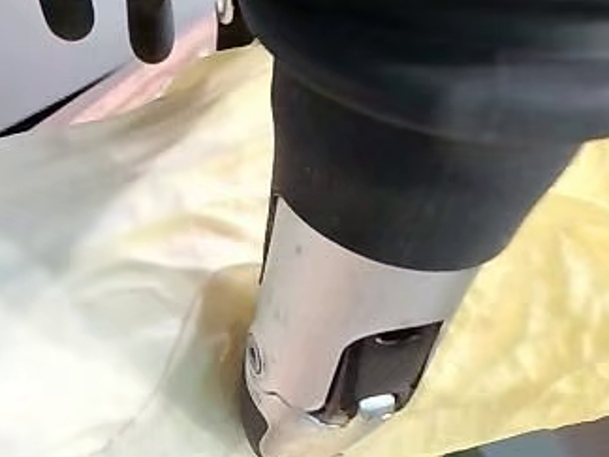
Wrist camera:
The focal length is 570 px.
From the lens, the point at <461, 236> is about 7.4 centimeters away.
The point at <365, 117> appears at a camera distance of 6.3 centimeters.
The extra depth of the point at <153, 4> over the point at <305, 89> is 11.5 centimeters.
